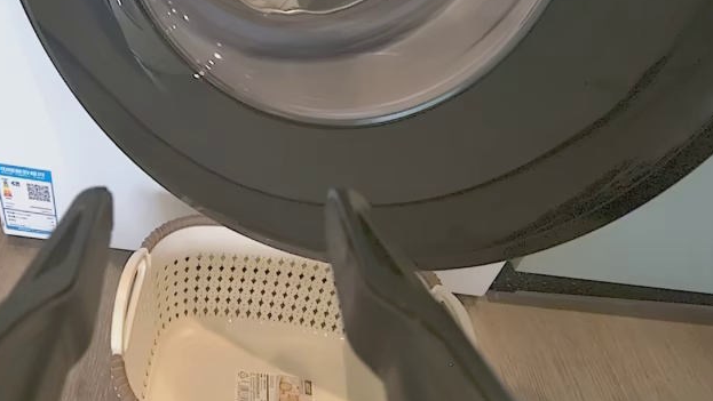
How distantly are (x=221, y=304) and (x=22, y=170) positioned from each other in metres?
0.263

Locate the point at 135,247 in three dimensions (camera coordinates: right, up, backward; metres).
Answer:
(-0.259, -0.059, -0.651)

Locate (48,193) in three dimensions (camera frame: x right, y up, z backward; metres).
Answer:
(-0.335, 0.003, -0.577)

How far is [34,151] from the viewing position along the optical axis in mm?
532

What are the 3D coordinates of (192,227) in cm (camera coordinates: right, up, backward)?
(-16.0, -2.9, -55.3)

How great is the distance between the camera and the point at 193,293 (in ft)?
2.000

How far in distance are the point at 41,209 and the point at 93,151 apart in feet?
0.404

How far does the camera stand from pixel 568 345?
0.768m

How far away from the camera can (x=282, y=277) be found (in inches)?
24.53

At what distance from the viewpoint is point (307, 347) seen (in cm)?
65.2

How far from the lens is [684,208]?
66.0cm

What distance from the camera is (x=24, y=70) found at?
465 mm

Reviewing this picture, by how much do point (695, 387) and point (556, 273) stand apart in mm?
216

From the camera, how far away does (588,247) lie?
2.277 feet

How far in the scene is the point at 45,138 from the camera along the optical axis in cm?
52.2
